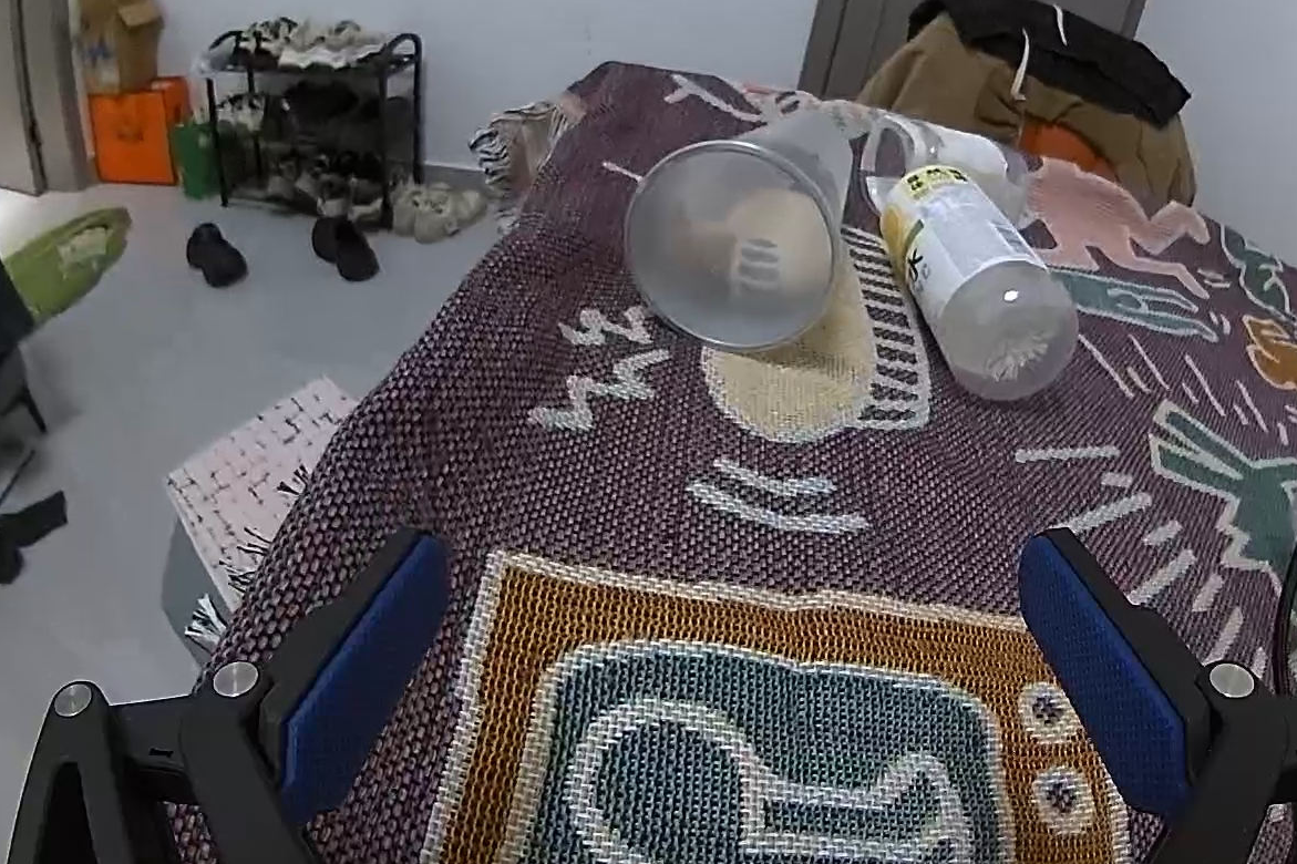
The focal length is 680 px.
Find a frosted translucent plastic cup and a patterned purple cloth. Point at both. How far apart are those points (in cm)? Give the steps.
Frosted translucent plastic cup: pixel (733, 226), depth ≈ 26.1 cm
Patterned purple cloth: pixel (555, 425), depth ≈ 22.3 cm
Difference across the image ≈ 9.4 cm
Depth difference = 26.1 − 22.3 = 3.8 cm
Straight-line distance = √(difference across the image² + depth difference²) = √(9.4² + 3.8²) = 10.1 cm
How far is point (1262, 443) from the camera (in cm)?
30.9
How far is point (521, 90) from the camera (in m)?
1.700
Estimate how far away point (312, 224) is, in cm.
161.3
